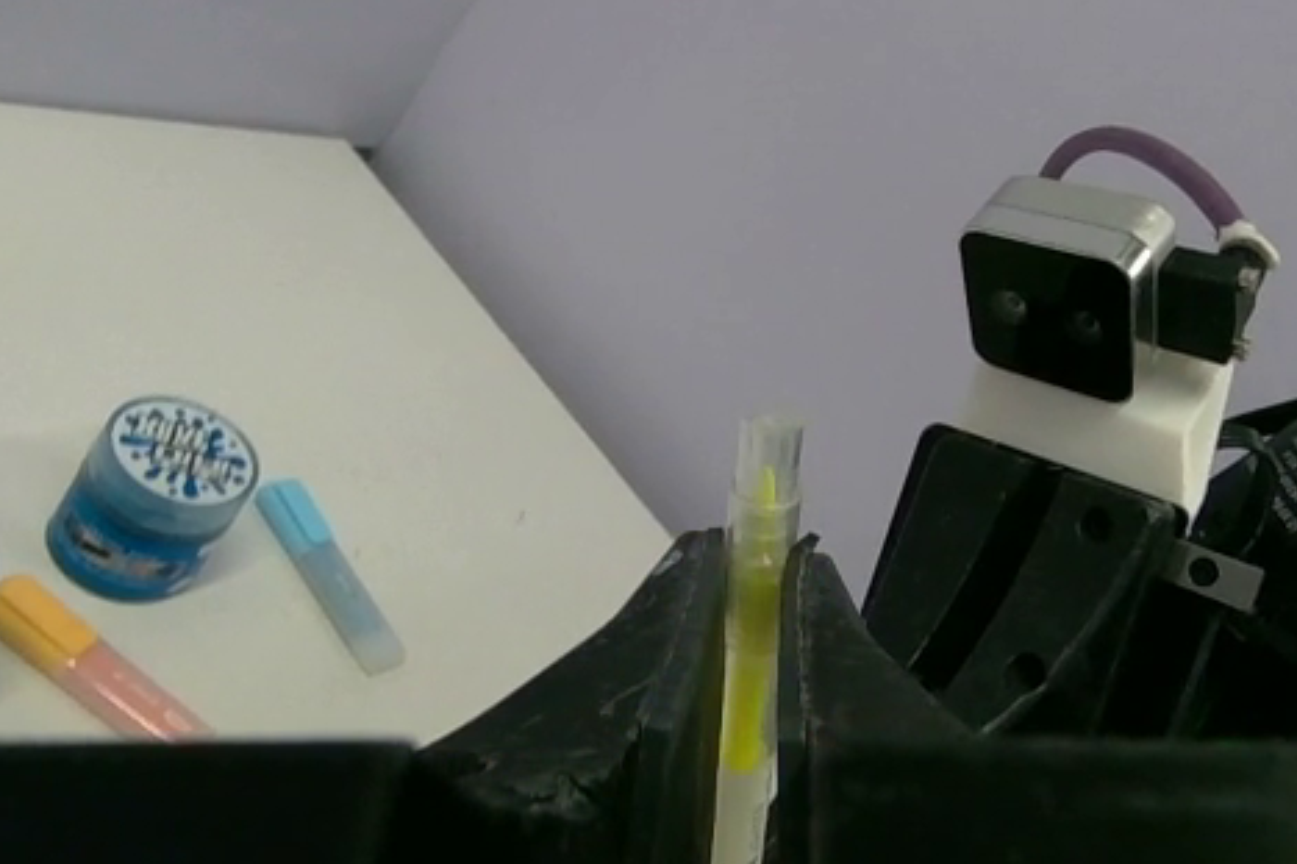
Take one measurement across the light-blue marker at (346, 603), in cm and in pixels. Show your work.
Actual size ≈ 11.4 cm
Endpoints: (272, 483), (388, 669)
Size in the image = sqrt((388 - 272)^2 + (669 - 483)^2) = 219 px
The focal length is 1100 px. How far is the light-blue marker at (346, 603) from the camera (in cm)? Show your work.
Distance from the camera = focal length * actual size / size in the image = 1100 * 11.4 / 219 = 57.3 cm
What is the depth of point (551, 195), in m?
0.850
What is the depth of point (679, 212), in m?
0.810
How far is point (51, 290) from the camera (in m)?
0.566
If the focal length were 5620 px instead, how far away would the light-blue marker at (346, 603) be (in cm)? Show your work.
Distance from the camera = focal length * actual size / size in the image = 5620 * 11.4 / 219 = 292.5 cm
